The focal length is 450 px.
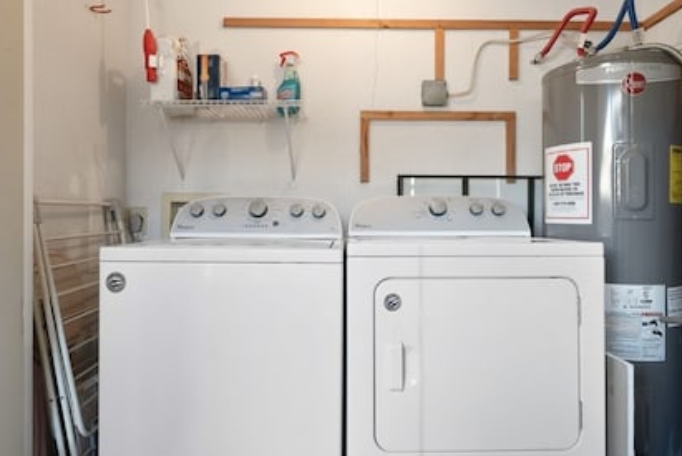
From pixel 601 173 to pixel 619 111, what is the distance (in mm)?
206

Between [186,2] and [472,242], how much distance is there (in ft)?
5.83

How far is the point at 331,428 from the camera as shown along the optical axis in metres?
1.18

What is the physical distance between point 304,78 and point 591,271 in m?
1.51

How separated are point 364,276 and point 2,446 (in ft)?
3.35

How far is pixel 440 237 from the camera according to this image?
1600 millimetres

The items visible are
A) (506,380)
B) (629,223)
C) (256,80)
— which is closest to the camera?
(506,380)

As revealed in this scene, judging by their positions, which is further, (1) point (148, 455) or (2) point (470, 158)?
(2) point (470, 158)

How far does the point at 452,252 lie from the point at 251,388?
0.65 metres

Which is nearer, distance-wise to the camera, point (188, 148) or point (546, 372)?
point (546, 372)

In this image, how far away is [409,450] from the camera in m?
1.18

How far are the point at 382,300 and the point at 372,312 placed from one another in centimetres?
4

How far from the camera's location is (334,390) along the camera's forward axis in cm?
118

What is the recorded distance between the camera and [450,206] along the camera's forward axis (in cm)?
166

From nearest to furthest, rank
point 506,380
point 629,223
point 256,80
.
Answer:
point 506,380 → point 629,223 → point 256,80

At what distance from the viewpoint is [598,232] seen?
1.49m

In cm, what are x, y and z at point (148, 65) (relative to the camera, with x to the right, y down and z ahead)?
(-78, -65, 186)

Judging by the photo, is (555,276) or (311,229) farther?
(311,229)

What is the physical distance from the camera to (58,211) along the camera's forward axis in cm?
164

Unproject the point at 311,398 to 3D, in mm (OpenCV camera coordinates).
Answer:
(-79, 460, 1182)

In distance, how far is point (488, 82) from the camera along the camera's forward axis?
2.13 meters

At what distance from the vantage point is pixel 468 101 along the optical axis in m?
2.14

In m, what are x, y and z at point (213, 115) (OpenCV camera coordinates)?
(-0.59, -0.52, 2.10)
